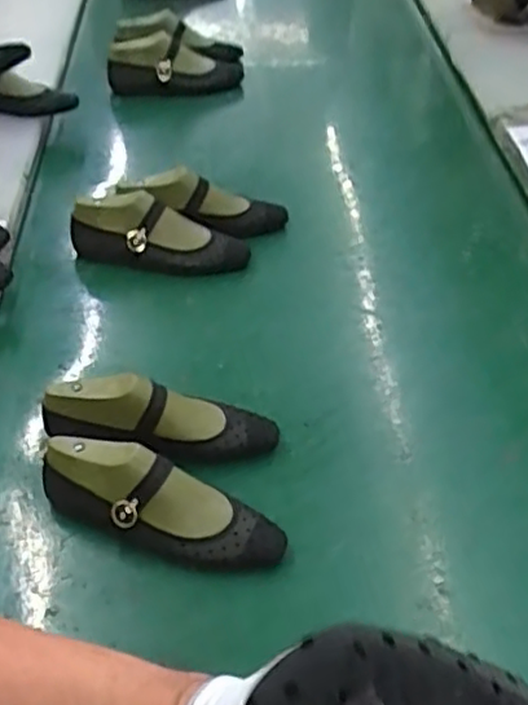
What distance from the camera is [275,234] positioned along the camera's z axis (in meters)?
1.298

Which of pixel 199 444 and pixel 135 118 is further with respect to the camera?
pixel 135 118

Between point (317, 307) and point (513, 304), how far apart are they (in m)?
0.277

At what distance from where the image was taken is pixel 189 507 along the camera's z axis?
0.780 metres

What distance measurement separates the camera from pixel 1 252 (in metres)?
1.189

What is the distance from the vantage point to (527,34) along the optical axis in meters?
1.811

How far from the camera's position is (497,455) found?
3.059 ft

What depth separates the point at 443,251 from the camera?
1275mm

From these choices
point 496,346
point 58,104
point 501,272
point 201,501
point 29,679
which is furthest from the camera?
point 58,104

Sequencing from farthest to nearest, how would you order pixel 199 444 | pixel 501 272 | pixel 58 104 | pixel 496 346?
pixel 58 104 → pixel 501 272 → pixel 496 346 → pixel 199 444

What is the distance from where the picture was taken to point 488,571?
0.808 meters

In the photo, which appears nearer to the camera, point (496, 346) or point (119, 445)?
point (119, 445)

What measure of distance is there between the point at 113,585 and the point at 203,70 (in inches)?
52.29

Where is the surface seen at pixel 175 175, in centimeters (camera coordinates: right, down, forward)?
(-14.7, -27.8, 126.0)

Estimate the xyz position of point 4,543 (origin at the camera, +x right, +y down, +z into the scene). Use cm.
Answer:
(-29.6, 21.7, 81.2)

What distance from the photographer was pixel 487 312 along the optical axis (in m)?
1.149

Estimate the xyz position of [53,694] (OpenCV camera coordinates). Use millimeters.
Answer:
(-102, 166, 338)

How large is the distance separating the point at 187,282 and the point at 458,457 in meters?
0.509

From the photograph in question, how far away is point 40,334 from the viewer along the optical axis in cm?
113.2

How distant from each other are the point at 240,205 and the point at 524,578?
0.766 meters

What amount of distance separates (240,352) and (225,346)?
27mm

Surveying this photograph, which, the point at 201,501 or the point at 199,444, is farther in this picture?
the point at 199,444

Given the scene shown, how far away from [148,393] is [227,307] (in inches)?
12.81
